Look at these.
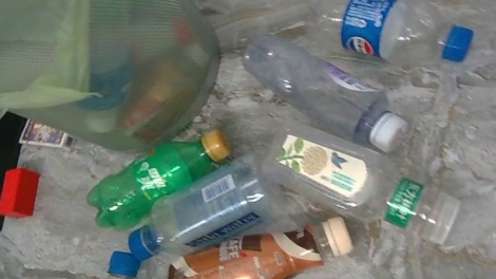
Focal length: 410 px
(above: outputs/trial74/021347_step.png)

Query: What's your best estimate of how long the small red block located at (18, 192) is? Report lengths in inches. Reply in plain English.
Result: The real-world length of the small red block located at (18, 192) comes to approximately 2.6 inches.
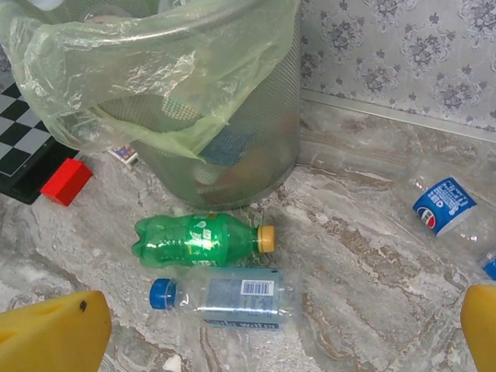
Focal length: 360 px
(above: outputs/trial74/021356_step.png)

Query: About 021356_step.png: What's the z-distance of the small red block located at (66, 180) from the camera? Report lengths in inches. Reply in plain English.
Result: The distance between the lens and the small red block located at (66, 180) is 19.4 inches.
